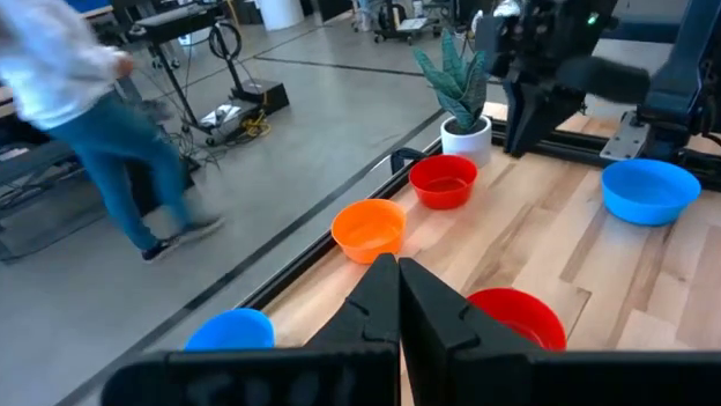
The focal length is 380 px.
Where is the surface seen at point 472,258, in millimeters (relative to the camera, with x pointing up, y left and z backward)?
(-82, -164, -548)

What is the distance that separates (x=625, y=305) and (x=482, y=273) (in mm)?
171

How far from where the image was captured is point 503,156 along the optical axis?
0.737m

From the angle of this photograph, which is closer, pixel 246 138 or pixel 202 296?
pixel 202 296

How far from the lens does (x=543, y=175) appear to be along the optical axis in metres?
0.665

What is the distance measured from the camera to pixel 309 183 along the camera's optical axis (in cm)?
249.9

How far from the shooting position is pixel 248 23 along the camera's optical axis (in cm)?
568.4

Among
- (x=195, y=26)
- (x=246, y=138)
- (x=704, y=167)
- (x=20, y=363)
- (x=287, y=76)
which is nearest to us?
(x=704, y=167)

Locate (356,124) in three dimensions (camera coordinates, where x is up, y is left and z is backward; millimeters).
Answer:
(646, 33, -3082)

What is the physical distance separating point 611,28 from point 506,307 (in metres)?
0.307

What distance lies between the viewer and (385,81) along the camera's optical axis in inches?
146.00

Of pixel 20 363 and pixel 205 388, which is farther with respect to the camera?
pixel 20 363

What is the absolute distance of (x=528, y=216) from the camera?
1.939ft

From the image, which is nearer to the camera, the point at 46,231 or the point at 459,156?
the point at 459,156

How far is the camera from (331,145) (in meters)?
2.866

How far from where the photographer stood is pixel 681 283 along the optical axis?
17.57 inches

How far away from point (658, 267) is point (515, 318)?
0.209 meters

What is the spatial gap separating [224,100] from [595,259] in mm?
3776

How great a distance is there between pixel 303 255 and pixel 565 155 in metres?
0.509

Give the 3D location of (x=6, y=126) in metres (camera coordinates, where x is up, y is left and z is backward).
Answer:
(0.483, 2.241, -2.391)

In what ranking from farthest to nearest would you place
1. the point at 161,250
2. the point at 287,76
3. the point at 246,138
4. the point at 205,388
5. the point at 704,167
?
the point at 287,76, the point at 246,138, the point at 161,250, the point at 704,167, the point at 205,388

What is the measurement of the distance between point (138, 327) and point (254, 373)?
2.102 m

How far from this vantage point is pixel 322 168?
2616 millimetres
